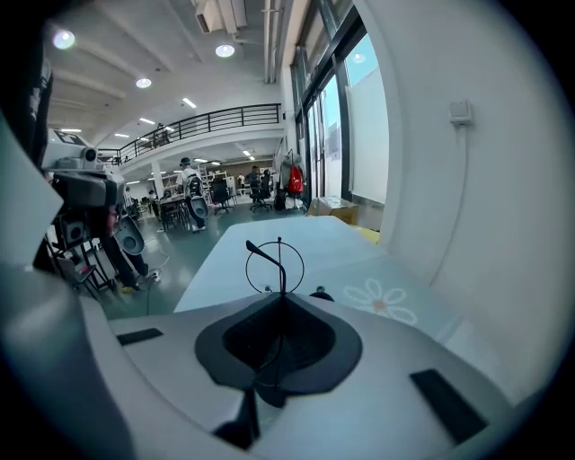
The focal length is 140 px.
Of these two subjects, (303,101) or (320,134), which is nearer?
(320,134)

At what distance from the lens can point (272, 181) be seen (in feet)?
13.696

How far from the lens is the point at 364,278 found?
298 mm

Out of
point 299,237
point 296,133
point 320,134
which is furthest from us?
point 296,133

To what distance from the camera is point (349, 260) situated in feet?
1.212

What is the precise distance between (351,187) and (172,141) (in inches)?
250.41

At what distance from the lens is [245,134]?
4.233 meters

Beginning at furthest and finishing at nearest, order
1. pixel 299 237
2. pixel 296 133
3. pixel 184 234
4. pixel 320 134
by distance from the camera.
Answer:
pixel 296 133, pixel 184 234, pixel 320 134, pixel 299 237

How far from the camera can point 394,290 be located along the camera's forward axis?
24.4cm

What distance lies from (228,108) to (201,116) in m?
1.096

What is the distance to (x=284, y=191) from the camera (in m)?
3.427

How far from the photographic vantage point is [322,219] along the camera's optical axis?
0.741 meters

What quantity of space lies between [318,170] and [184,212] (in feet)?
11.312

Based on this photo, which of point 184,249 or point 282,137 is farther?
point 282,137

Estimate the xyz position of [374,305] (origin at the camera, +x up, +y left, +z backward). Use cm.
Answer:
(-15.8, -17.8, -22.3)

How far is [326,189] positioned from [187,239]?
9.706 feet

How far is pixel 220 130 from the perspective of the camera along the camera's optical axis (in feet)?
13.212

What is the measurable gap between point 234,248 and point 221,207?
14.245 ft

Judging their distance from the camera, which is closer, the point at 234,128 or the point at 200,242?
the point at 200,242

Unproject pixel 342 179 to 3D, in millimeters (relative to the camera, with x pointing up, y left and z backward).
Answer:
(618, -729, -1623)

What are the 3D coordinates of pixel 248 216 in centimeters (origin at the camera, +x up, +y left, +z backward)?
(29.7, 103.2, -358.9)

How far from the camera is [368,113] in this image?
97.3 centimetres

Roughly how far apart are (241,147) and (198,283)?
5.616 m
